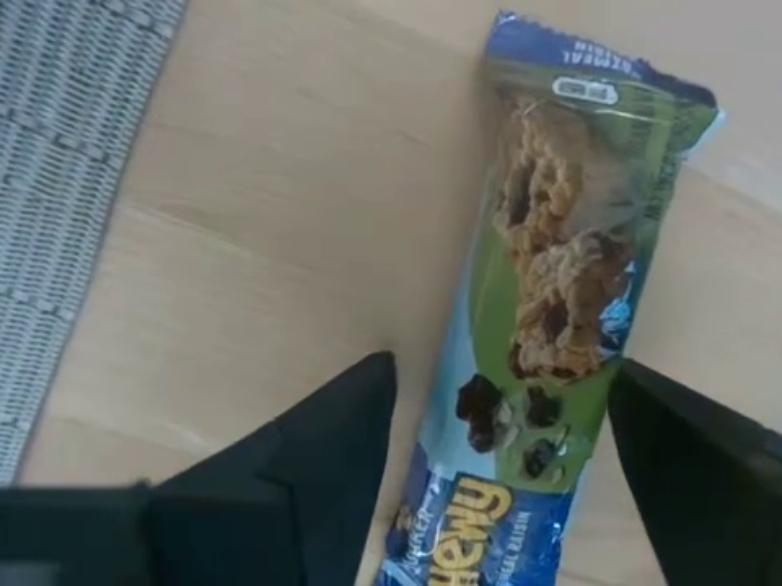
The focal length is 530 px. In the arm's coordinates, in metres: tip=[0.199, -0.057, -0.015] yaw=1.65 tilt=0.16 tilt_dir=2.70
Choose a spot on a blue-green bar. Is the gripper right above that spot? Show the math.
Blue-green bar: at (557, 310)
Where the gripper would land: (501, 383)
Error right in the picture ≈ 0.006 m
Error up in the picture ≈ 0.021 m
Picture right, in the arm's axes = (cos(yaw), sin(yaw)) = (cos(1.65), sin(1.65)) = (-0.079, 0.997)
Picture up, in the arm's axes = (-sin(yaw), cos(yaw)) = (-0.997, -0.079)
Move = error right · picture right + error up · picture up = 0.006 · (-0.079, 0.997) + 0.021 · (-0.997, -0.079) = (-0.021, 0.004) m
Goal = tip + move = (0.199, -0.057) + (-0.021, 0.004) = (0.178, -0.053) m
Length of the move = √((-0.021)² + 0.004²) = 0.021 m
Lined up (within 0.02 m)? 0.021 ≥ 0.02, so no
